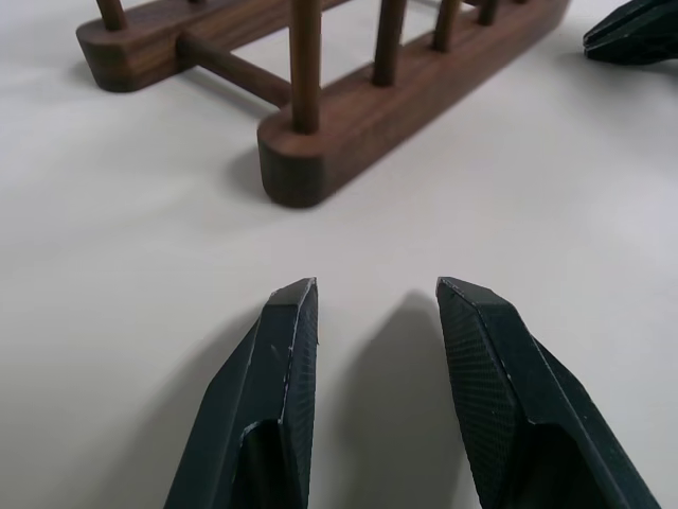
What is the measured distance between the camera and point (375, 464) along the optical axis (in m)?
0.085

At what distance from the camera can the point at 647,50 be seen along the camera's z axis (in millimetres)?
208

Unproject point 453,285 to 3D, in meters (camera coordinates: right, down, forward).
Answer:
(0.027, 0.007, 0.100)

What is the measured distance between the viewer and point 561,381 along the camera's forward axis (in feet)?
0.215

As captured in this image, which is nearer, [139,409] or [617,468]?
[617,468]

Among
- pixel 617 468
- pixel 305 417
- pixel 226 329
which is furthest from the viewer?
pixel 226 329

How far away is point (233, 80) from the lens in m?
0.164

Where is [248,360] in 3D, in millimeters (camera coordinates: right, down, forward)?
(-16, 18, 73)

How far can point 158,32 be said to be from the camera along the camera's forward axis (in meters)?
0.172

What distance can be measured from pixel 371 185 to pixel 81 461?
114 mm

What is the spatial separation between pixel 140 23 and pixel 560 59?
0.208m

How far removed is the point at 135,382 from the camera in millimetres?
97

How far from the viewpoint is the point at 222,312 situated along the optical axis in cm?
11.1

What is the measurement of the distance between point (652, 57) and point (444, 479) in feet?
0.790

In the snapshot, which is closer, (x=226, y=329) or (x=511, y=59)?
(x=226, y=329)

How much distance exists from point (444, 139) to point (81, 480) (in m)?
0.159

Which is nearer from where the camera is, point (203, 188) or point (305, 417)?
point (305, 417)

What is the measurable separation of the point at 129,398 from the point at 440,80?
0.481 ft

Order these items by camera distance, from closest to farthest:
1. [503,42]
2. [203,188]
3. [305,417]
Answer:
[305,417] < [203,188] < [503,42]

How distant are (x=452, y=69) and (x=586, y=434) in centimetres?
14.4

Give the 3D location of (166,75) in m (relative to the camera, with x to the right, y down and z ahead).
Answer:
(-0.078, -0.081, 0.187)

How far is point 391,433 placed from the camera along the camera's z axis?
0.292 feet

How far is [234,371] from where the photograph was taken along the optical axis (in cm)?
7.0
